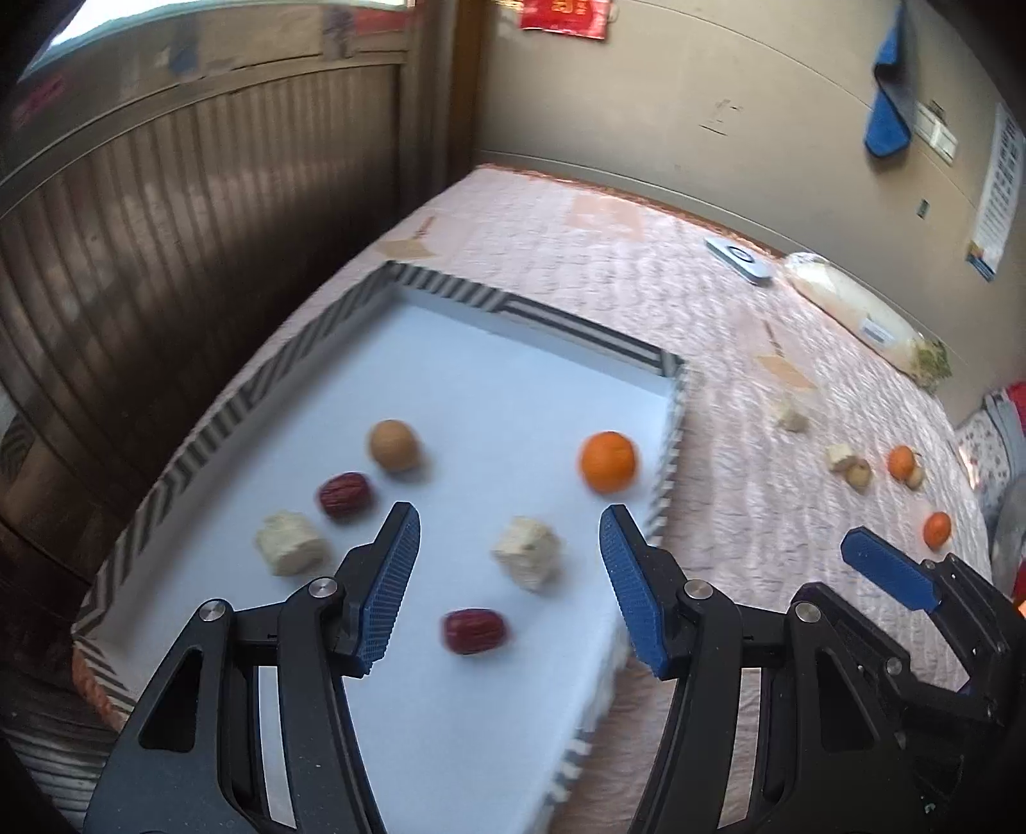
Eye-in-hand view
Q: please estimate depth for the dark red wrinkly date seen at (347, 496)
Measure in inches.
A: 6.9
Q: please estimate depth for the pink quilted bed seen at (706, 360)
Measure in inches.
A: 11.6
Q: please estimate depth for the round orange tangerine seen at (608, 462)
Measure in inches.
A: 7.6
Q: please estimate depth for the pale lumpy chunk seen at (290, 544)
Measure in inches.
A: 5.6
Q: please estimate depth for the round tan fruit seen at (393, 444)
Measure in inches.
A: 7.4
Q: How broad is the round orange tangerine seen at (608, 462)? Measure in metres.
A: 0.032
